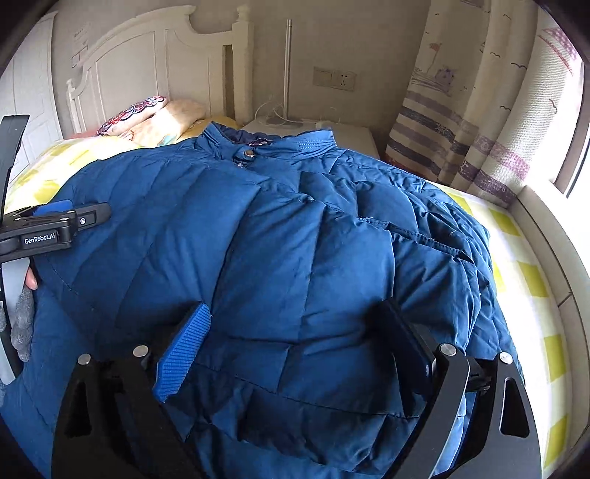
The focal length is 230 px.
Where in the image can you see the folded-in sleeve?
(423,235)

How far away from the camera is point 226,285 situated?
106mm

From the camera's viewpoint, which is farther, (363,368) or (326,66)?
(326,66)

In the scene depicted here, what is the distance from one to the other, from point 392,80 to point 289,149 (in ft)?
2.692

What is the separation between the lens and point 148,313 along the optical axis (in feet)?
0.298

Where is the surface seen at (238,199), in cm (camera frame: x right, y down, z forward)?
(-3.7, -2.8, 13.7)

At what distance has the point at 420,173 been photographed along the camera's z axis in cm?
61.5

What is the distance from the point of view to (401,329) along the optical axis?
0.083 meters

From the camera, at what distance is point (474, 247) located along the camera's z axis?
13.8 cm

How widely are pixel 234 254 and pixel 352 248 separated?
6.1cm

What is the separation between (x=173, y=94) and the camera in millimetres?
811

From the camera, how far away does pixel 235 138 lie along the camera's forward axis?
30.4 cm

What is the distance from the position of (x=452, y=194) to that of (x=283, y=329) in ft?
1.023

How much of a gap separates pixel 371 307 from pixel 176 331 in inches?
3.49

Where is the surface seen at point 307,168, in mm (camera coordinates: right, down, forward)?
(11, -77, 226)

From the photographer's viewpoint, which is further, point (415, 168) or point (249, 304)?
point (415, 168)

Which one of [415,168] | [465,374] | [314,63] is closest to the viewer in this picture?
[465,374]

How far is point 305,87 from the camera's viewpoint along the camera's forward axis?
0.793 meters
